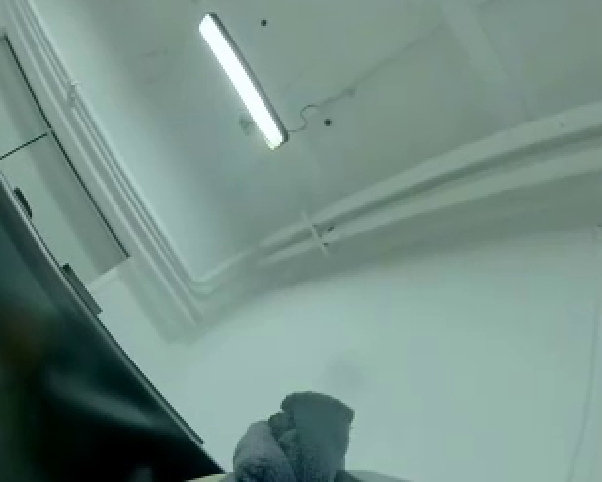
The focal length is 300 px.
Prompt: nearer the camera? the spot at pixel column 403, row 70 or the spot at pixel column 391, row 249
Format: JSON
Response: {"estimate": "spot at pixel column 403, row 70"}

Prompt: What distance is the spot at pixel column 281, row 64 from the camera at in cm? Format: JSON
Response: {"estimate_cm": 260}

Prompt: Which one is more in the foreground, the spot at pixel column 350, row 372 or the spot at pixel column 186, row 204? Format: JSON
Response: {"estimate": "spot at pixel column 350, row 372"}

